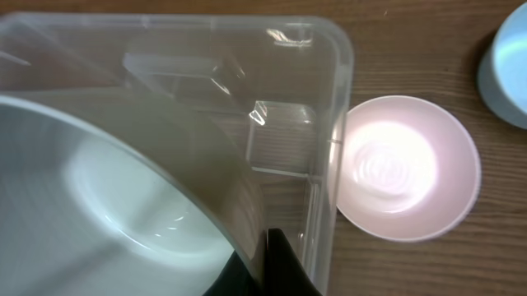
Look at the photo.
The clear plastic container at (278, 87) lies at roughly 25.1 cm from the camera.
